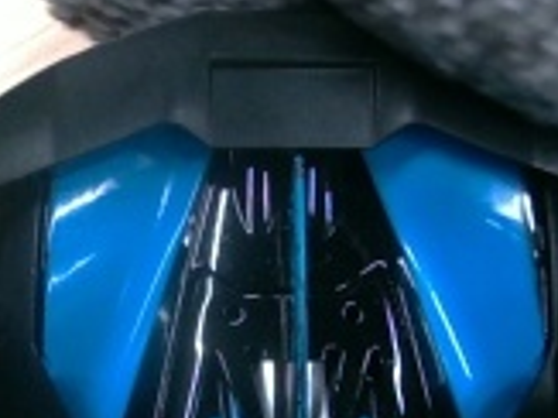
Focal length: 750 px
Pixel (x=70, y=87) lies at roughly 3.0 in from the camera.
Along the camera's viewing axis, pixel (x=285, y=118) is 3.0 in out.
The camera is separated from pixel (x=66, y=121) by 2.9 in.
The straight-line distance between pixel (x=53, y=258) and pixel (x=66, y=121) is 0.6 in.
